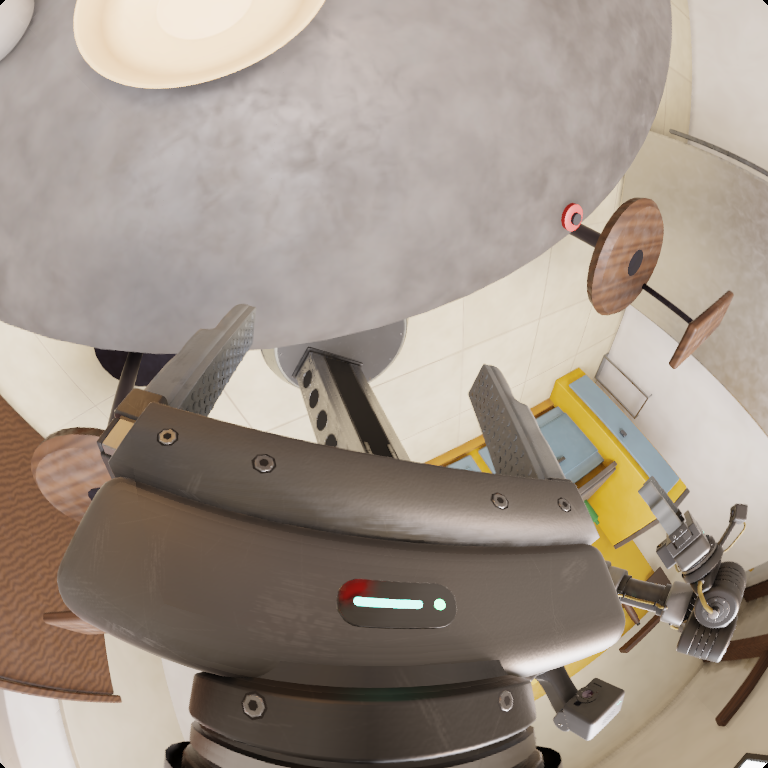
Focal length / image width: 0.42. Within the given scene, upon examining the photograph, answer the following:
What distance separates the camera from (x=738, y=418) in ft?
4.56

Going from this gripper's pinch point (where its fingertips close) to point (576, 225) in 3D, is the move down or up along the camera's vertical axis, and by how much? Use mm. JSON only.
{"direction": "up", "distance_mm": 216}

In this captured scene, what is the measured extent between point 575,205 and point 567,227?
0.120ft

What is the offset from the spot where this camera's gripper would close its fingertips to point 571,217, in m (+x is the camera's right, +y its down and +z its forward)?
(0.275, -0.223, 0.217)

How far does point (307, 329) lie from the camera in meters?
0.35

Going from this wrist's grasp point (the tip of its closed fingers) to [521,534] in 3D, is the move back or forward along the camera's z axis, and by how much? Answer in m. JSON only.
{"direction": "back", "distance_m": 0.092}

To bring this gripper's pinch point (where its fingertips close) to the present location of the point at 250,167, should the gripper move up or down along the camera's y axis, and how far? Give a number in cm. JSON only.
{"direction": "up", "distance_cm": 16.8}

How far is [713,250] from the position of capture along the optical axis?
0.97 meters

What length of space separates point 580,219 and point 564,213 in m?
0.03

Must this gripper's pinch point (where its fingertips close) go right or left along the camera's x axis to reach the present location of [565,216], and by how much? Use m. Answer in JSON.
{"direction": "right", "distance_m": 0.263}

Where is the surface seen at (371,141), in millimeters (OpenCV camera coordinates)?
(-11, -220, 238)

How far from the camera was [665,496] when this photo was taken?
0.34 metres

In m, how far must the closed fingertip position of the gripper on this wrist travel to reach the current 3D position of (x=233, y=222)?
0.20

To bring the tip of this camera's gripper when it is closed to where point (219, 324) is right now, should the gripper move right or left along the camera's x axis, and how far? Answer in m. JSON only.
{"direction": "left", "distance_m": 0.058}

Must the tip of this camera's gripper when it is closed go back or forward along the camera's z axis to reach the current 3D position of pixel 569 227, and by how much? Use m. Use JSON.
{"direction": "forward", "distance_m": 0.229}

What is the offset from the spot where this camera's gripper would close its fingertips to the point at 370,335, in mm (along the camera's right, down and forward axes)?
(-40, -154, 970)

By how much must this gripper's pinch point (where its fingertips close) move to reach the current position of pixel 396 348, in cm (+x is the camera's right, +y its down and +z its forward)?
(5.4, -11.8, 106.0)

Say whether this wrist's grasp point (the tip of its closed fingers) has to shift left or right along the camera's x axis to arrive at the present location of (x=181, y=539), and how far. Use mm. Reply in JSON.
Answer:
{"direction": "left", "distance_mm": 24}

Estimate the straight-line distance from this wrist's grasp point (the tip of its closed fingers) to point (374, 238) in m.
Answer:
0.21

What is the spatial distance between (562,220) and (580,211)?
37 mm
